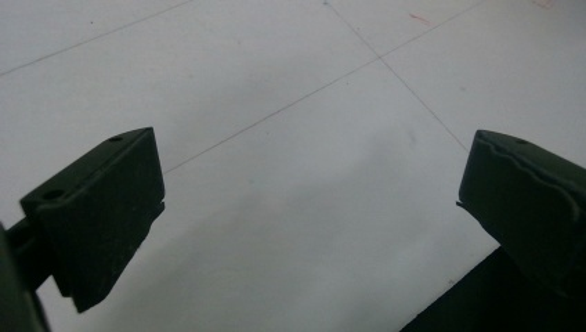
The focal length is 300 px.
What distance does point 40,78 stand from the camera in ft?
0.49

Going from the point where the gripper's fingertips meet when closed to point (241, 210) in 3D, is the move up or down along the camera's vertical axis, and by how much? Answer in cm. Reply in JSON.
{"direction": "down", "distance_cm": 2.4}

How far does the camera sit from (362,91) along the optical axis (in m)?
0.16

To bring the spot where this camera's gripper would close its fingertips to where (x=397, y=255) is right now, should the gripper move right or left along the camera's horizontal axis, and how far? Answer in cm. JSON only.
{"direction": "right", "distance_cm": 3.9}

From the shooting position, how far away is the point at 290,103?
6.04 inches

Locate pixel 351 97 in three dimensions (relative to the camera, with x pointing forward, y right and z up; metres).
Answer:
(0.156, 0.030, 0.036)

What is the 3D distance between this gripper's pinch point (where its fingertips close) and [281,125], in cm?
4.4

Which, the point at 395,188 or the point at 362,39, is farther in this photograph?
the point at 362,39

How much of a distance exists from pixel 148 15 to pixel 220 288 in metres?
0.15

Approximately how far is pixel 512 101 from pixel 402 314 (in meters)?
0.13

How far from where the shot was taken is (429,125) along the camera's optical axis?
0.15m

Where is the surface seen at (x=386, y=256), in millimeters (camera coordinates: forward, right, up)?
(126, 39, -38)

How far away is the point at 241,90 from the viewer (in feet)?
0.51

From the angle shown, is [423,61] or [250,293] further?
[423,61]

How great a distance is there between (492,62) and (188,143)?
0.568ft

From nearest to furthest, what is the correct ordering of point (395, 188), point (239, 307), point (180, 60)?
point (239, 307) → point (395, 188) → point (180, 60)

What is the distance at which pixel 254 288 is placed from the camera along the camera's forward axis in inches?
4.66

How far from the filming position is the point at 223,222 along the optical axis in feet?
0.42

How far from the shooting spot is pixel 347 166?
0.463ft

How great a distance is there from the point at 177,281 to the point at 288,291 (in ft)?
0.14

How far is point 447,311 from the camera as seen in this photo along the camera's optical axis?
119mm

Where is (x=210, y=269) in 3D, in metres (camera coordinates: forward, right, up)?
(0.121, -0.033, -0.041)

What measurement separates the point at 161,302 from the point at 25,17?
0.17 meters

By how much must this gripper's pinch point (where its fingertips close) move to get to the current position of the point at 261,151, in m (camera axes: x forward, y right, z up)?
(0.034, -0.019, 0.002)

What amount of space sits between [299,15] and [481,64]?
0.11 m

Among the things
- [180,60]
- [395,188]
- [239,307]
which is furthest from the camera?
[180,60]

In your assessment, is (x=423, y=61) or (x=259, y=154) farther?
(x=423, y=61)
